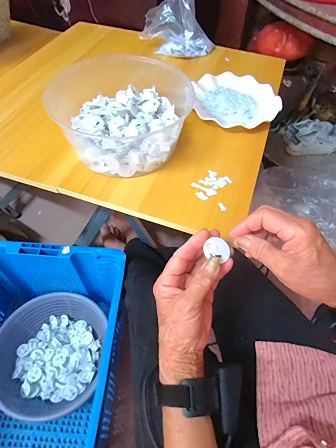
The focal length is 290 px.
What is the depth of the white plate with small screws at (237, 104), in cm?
60.7
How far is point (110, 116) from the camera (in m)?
0.478
